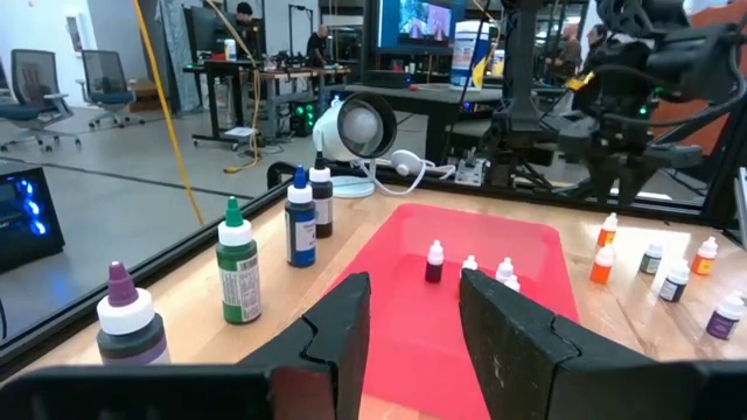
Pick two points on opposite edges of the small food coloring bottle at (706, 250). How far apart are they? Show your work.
True size: about 5.1 cm
Opposite edges: (700, 275), (710, 236)
Size in pixels = sqrt((710 - 700)^2 + (275 - 236)^2) = 40 px
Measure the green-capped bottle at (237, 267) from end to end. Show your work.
True size: about 11.7 cm
Opposite edges: (230, 197), (244, 323)
Size in pixels = sqrt((244 - 230)^2 + (323 - 197)^2) = 127 px
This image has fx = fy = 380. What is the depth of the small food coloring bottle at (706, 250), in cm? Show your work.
Distance from the camera = focal length * true size / size in pixels = 380 * 5.1 / 40 = 48.4 cm
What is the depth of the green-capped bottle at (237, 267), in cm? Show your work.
Distance from the camera = focal length * true size / size in pixels = 380 * 11.7 / 127 = 35.0 cm
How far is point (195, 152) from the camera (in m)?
3.648
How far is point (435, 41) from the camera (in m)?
1.318
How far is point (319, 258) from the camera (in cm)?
46.8
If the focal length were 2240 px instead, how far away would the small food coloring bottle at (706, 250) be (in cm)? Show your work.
Distance from the camera = focal length * true size / size in pixels = 2240 * 5.1 / 40 = 285.6 cm
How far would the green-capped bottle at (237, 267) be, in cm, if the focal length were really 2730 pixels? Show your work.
Distance from the camera = focal length * true size / size in pixels = 2730 * 11.7 / 127 = 251.5 cm
